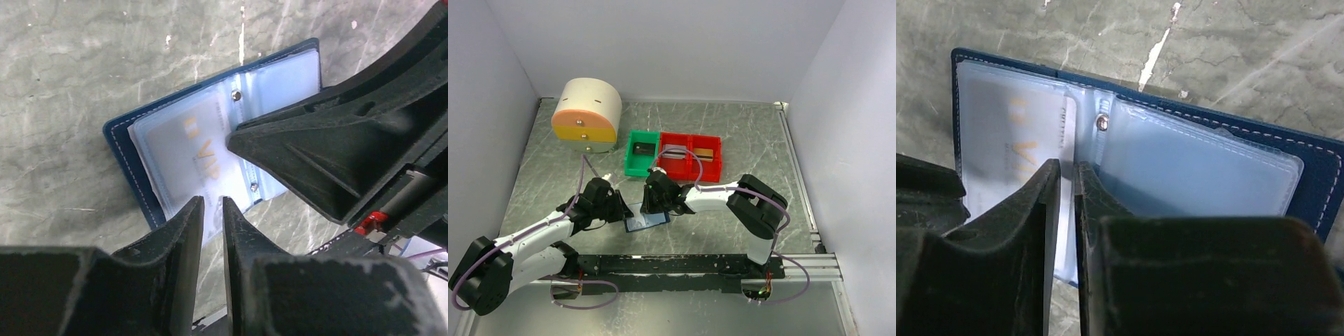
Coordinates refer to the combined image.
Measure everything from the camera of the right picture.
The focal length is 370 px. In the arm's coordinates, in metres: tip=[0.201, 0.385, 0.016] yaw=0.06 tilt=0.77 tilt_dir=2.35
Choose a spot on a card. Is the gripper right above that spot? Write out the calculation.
Card: at (1008, 146)
Spot straight below the gripper: (1081, 159)
Gap right in the image ≈ -0.034 m
Gap up in the image ≈ 0.001 m
Image right, in the arm's axes = (cos(yaw), sin(yaw)) = (cos(0.06), sin(0.06)) = (0.998, 0.060)
Image up, in the arm's axes = (-sin(yaw), cos(yaw)) = (-0.060, 0.998)
Move = gap right · image right + gap up · image up = -0.034 · (0.998, 0.060) + 0.001 · (-0.060, 0.998) = (-0.034, -0.001) m
Target = tip + move = (0.201, 0.385) + (-0.034, -0.001) = (0.167, 0.384) m
Length of the move = √((-0.034)² + (-0.001)²) = 0.034 m
Lined up (within 0.02 m)? 0.034 ≥ 0.02, so no
